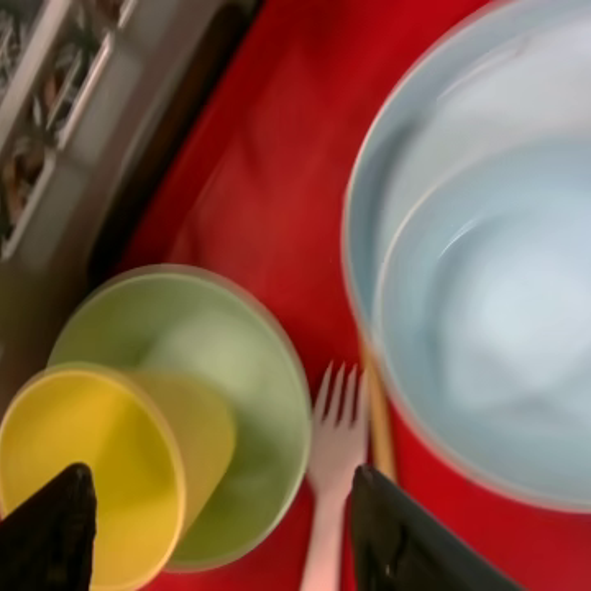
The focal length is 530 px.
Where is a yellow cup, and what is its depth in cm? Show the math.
Position in the image: (173, 429)
Edge pixels: (16, 399), (194, 517)
Apparent size = √((194 − 16)² + (517 − 399)²) = 214 px
Physical size ≈ 7.3 cm
Distance from the camera = focal length × physical size / apparent size = 530 × 7.3 / 214 = 18.1 cm
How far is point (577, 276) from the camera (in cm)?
20.4
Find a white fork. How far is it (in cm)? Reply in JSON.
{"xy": [342, 427], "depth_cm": 23.1}
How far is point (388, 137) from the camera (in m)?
0.221
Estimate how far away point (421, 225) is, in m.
0.225
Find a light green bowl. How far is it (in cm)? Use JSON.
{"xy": [169, 319], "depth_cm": 24.8}
